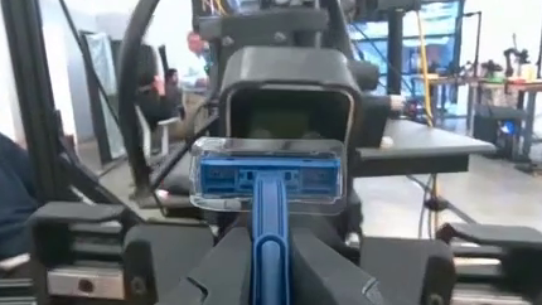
What distance separates the blue razor at pixel (267,184) from the camera?
=> The depth is 11.1 cm.
What distance separates point (445,290) from the camera?
=> The depth is 13.0 cm.
What distance separates point (277,107) from the camera?
=> The depth is 14.2 cm.
